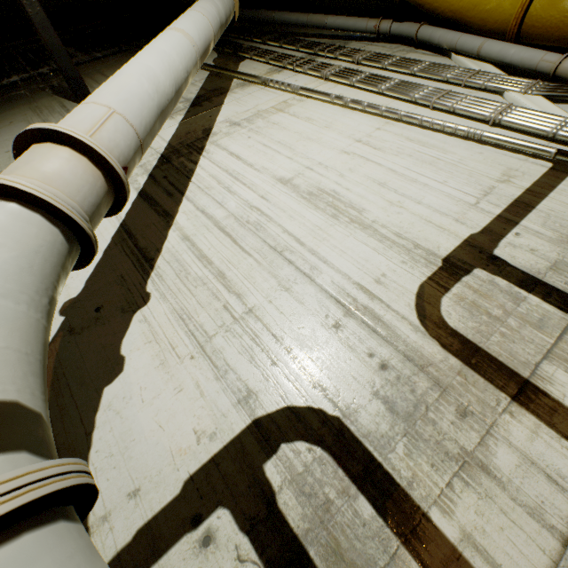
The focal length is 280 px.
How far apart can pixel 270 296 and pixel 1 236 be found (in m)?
1.63

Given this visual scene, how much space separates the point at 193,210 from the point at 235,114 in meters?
2.50

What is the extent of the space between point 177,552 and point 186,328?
1323 millimetres

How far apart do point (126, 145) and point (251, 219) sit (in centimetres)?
130

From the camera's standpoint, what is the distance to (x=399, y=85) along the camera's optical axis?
4449mm

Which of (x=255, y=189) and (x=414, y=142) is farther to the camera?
(x=414, y=142)

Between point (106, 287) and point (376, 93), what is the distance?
4.91m

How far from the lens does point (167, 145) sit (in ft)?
14.1

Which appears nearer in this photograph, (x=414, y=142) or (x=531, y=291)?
(x=531, y=291)

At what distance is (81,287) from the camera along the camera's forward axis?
105 inches

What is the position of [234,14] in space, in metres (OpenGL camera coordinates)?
(-0.92, 5.02, -5.29)

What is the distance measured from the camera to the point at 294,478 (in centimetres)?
159

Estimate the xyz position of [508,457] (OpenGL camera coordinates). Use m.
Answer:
(1.22, -0.95, -1.55)

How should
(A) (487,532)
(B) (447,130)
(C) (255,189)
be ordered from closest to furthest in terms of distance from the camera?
(A) (487,532), (C) (255,189), (B) (447,130)

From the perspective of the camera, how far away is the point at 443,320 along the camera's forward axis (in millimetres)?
2080

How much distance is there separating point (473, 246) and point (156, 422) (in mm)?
2845

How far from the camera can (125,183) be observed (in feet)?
6.23

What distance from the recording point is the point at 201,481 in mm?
1629

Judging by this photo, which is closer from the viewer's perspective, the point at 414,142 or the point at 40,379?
the point at 40,379

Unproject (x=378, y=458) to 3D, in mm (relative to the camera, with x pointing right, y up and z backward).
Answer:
(535, -987, -1607)

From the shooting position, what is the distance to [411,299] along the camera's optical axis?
2217mm

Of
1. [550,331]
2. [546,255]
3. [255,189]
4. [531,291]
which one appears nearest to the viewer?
[550,331]

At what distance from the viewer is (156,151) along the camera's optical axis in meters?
4.22
